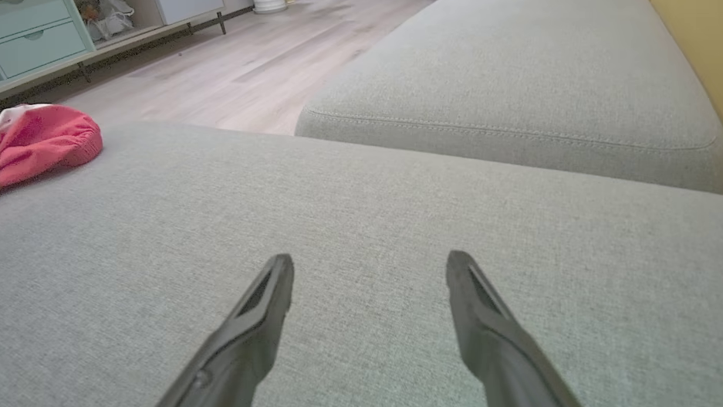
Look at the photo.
the point at column 502, row 123 distance from the point at column 117, row 106 (mm): 1835
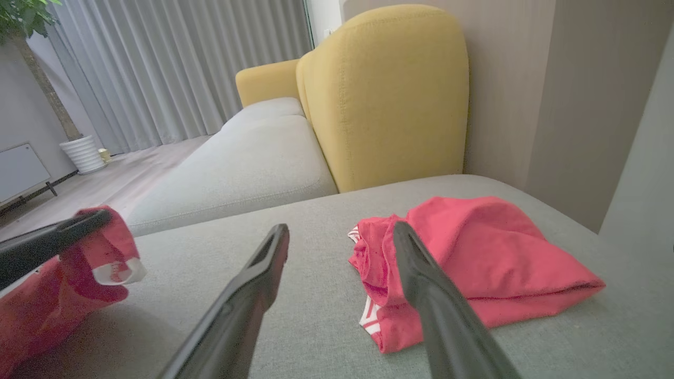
the yellow backrest located at column 389, row 94 distance from the point at column 608, row 152 (mm): 465
